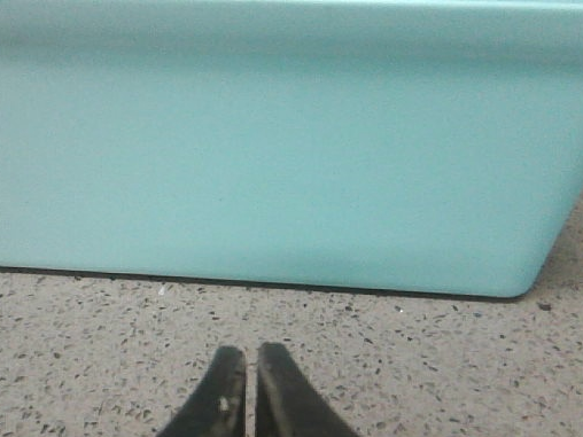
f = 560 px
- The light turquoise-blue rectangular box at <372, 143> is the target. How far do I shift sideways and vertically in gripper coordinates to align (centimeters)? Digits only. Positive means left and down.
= -3.8, -4.3
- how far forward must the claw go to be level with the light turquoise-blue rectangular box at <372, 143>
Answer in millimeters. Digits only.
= 70
